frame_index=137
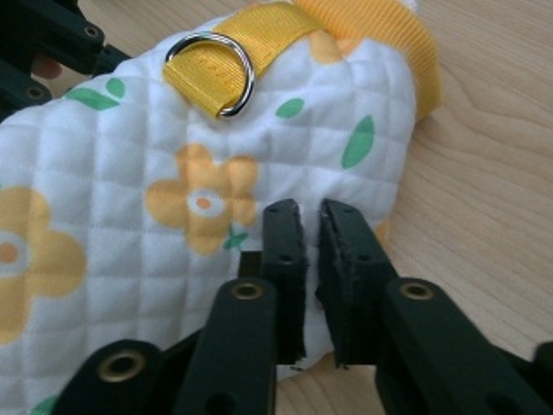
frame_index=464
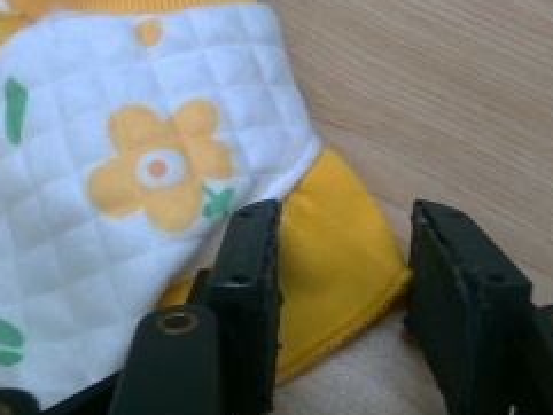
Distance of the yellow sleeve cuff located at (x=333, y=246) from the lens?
Around 3.7 inches.
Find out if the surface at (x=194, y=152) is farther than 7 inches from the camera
No.
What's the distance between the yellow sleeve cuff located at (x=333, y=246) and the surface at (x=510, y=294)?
Around 1.4 inches.
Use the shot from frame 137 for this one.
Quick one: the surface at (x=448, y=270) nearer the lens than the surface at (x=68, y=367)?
No.
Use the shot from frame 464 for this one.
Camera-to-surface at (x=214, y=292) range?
Around 2.7 inches.
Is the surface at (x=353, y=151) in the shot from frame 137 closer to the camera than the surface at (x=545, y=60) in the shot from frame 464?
Yes.
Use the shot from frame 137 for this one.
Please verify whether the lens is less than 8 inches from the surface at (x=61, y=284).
Yes.
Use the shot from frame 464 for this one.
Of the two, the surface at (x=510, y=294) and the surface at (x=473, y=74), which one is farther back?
The surface at (x=473, y=74).
